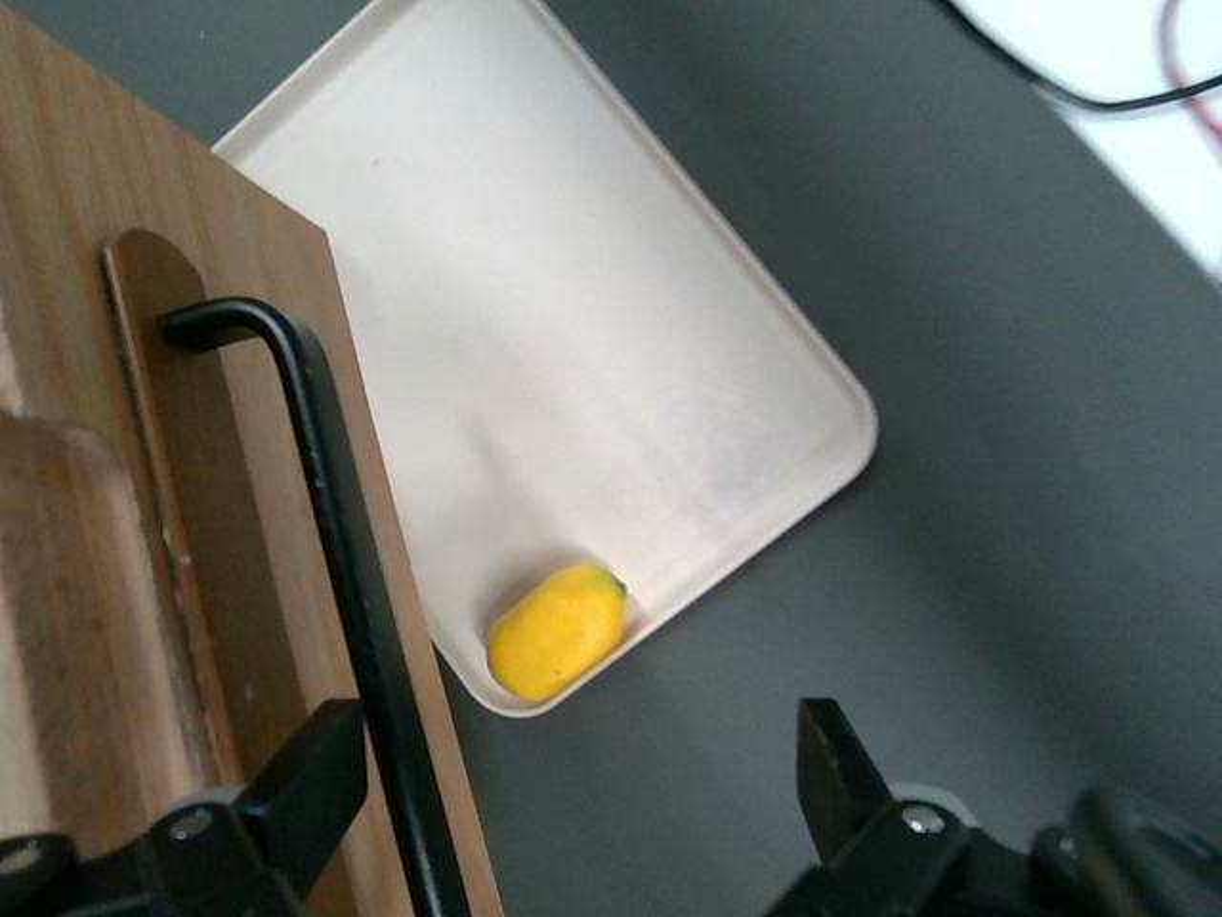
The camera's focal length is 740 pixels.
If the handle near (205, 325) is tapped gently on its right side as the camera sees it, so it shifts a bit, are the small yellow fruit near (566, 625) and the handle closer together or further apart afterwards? further apart
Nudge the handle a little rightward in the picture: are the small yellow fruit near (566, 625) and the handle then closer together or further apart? closer together
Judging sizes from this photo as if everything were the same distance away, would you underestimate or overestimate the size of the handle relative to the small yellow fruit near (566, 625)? overestimate
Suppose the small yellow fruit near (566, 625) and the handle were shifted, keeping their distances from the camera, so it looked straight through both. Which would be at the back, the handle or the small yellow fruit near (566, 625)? the small yellow fruit
